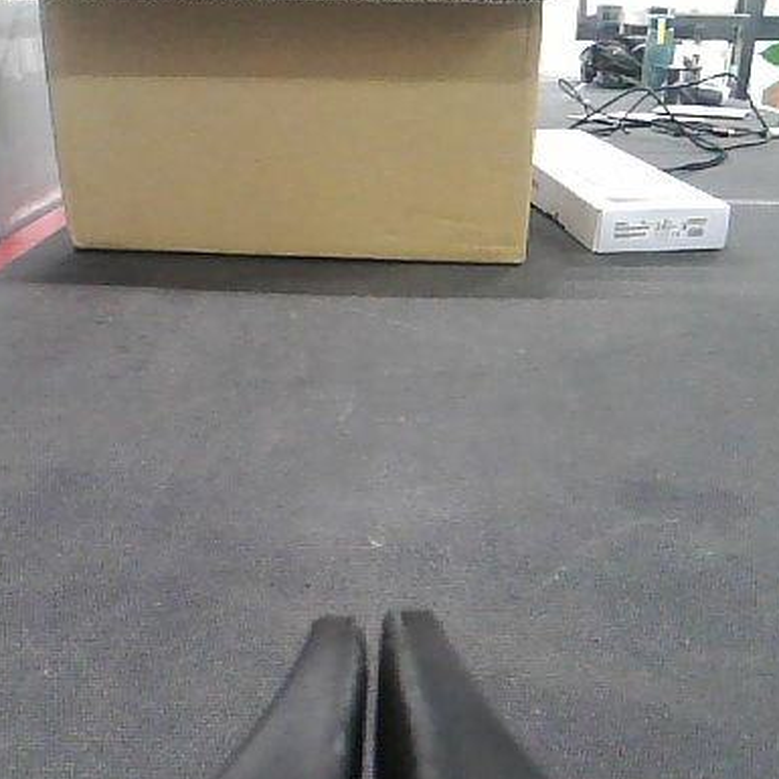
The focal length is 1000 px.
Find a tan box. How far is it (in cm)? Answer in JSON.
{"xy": [290, 122], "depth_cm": 93.7}
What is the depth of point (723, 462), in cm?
57.2
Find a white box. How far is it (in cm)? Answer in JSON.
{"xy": [614, 201], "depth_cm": 104.8}
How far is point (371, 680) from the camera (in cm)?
25.8
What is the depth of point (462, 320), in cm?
81.8
